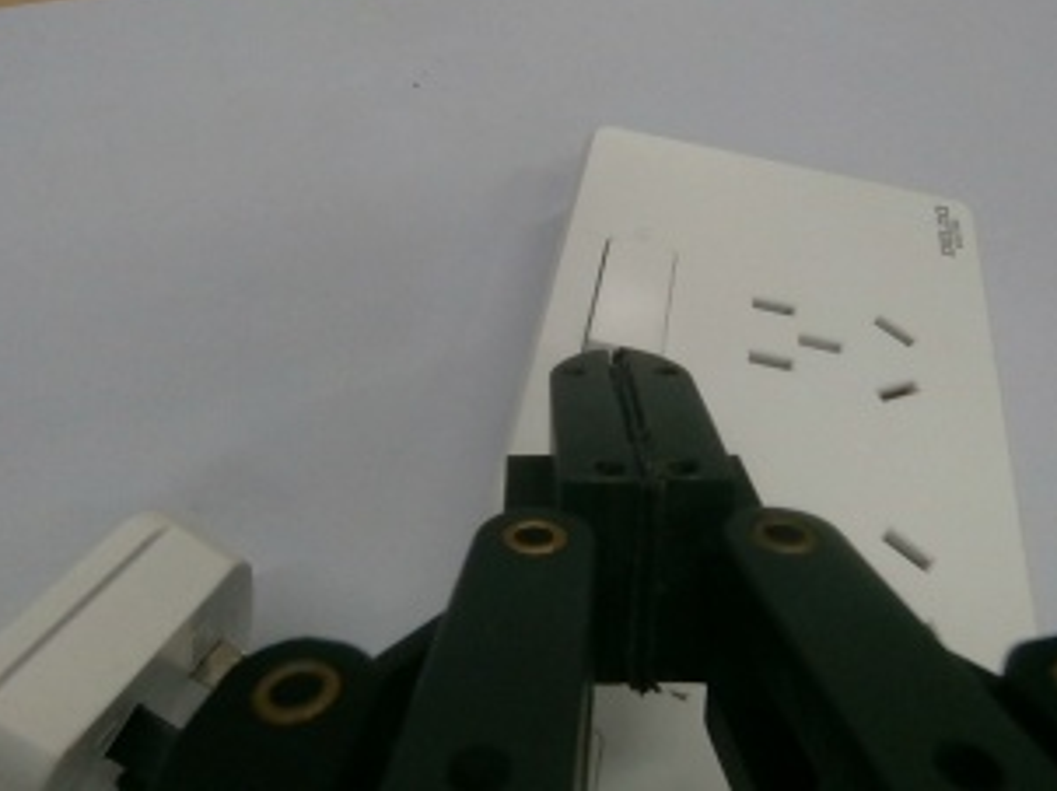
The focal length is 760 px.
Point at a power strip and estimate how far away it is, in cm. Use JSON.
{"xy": [778, 274], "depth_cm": 14.9}
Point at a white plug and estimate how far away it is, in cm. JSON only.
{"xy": [110, 642], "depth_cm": 9.2}
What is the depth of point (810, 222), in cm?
15.8
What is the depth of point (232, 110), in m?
0.198
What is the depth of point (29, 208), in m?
0.174
